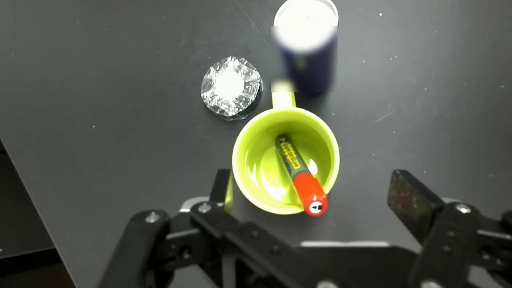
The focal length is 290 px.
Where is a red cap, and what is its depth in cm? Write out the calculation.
Pixel: (308, 188)
Endpoints: (300, 199), (323, 189)
Apparent size = sqrt((323 - 300)^2 + (199 - 189)^2) = 25 px
True size: about 1.9 cm
Depth = focal length * true size / apparent size = 290 * 1.9 / 25 = 22.0 cm
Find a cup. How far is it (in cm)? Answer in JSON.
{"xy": [262, 178], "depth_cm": 32.3}
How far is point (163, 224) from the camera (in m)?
0.104
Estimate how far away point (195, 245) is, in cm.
11.5
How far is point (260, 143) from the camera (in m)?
0.297
